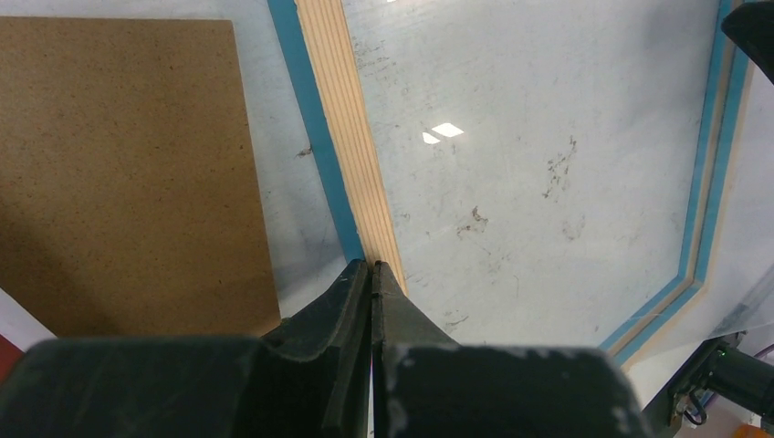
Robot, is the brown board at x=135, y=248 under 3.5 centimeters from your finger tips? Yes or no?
no
